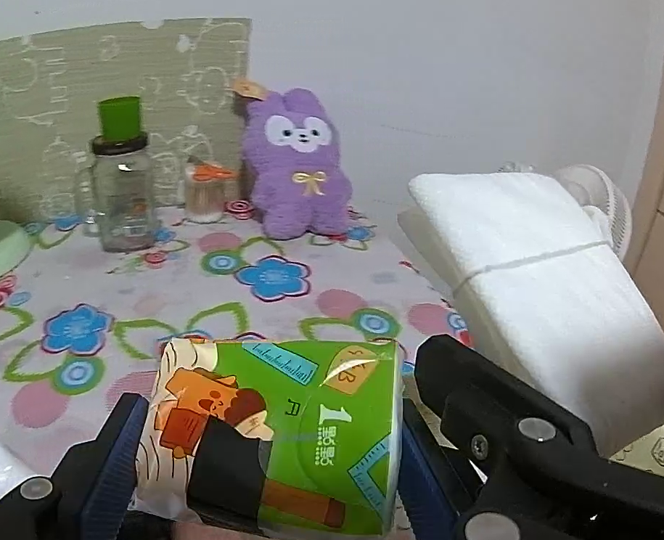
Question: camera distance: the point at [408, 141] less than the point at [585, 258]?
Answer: no

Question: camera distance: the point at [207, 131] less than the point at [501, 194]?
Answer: no

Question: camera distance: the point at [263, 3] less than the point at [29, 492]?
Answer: no

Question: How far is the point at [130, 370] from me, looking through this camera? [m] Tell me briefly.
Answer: It's 0.341 m away.

